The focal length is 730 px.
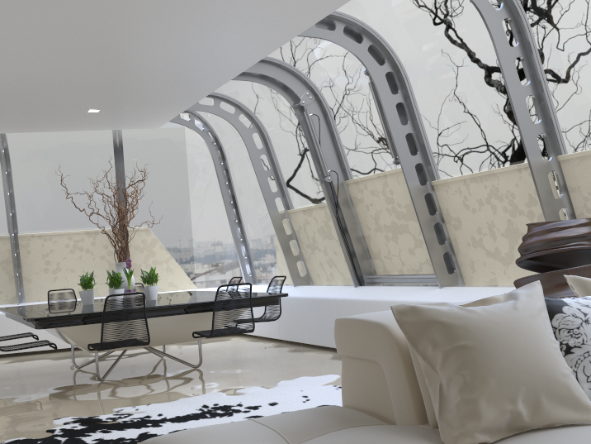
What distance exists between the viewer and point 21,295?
1075 cm

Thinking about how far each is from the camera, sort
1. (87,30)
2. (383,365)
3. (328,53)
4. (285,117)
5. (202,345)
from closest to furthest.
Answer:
(383,365) → (87,30) → (328,53) → (285,117) → (202,345)

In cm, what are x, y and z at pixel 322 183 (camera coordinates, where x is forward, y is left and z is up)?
(820, -30, 43)

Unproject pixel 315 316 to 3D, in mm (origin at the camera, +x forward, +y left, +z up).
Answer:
(8628, -239, -1114)

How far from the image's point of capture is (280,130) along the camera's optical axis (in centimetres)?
924

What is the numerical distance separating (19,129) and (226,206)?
320 centimetres

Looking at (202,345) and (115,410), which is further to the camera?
(202,345)

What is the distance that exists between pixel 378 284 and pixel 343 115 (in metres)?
1.89

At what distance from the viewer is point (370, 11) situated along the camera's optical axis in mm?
6429

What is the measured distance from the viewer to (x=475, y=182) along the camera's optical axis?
21.0 ft

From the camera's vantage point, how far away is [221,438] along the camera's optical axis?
259cm

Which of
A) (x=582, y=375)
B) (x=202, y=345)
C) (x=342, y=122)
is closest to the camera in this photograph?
(x=582, y=375)

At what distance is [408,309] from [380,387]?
1.48ft

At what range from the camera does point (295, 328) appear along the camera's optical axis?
359 inches

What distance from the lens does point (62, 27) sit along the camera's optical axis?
5378 millimetres

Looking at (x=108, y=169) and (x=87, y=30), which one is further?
(x=108, y=169)

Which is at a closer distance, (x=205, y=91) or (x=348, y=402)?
(x=348, y=402)

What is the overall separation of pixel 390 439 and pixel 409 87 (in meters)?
4.91

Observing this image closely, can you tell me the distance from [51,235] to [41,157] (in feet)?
3.69

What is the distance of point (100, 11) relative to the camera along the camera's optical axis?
16.7 feet

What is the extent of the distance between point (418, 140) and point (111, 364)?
451 centimetres

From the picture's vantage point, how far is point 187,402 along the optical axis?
5862mm

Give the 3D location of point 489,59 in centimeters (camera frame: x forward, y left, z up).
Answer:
(592, -155, 129)
